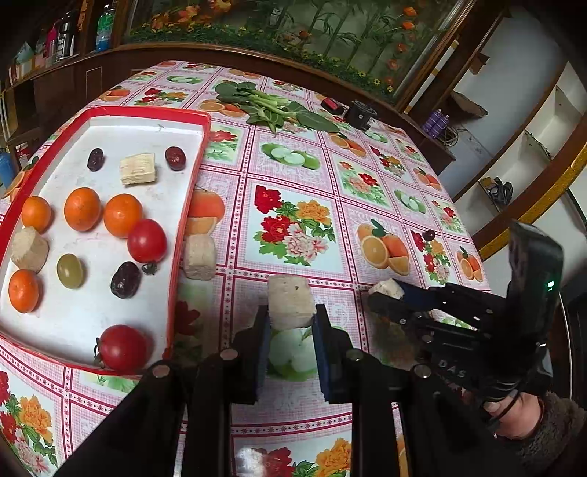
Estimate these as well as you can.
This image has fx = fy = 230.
[request] What depth would a depth sensor at the camera report for the beige chunk at pixel (292, 307) (metres)? Roughly is fine.
[reply] About 0.11 m.
[request] will need to grip the beige chunk at pixel (292, 307), how wide is it
In metres, please. Roughly is fine.
[reply] About 0.02 m.
[request] How far are the beige chunk at pixel (292, 307) and the dark date at pixel (125, 282) from each other (metres)? Roughly is fine.
[reply] About 0.11 m.
